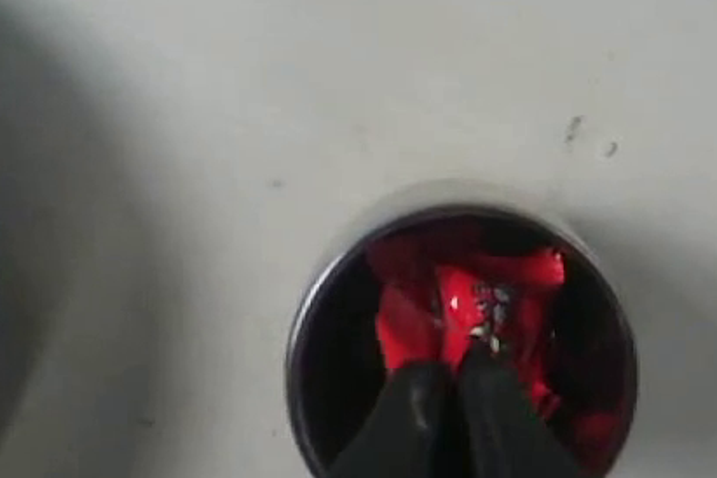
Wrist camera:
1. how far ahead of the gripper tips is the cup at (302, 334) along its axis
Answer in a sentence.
The axial distance from the jaws to the cup at (302, 334) is 4.1 centimetres.
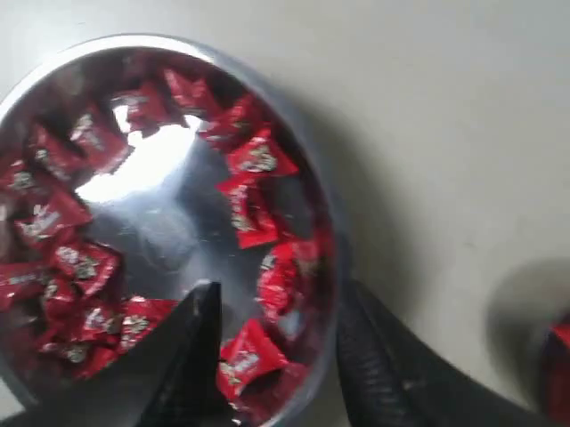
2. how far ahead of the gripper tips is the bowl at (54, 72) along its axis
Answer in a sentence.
The axial distance from the jaws to the bowl at (54, 72) is 15.5 centimetres.
